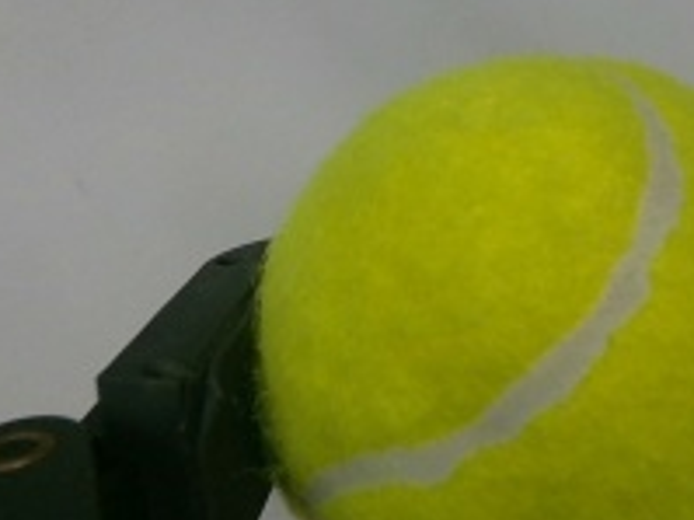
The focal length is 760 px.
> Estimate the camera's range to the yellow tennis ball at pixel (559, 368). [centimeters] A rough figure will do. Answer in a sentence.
Looking through the camera, the yellow tennis ball at pixel (559, 368) is about 6 centimeters away.
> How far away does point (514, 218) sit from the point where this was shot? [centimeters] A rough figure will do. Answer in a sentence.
Point (514, 218) appears at a camera distance of 6 centimeters.
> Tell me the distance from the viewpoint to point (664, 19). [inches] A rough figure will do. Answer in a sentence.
Point (664, 19) sits 7 inches from the camera.
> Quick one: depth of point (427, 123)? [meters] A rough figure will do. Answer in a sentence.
Point (427, 123) appears at a camera distance of 0.07 meters.
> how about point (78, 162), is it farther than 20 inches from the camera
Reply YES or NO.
NO
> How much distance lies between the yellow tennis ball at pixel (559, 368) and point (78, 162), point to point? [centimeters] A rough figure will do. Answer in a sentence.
Point (78, 162) lies at a distance from the yellow tennis ball at pixel (559, 368) of about 15 centimeters.
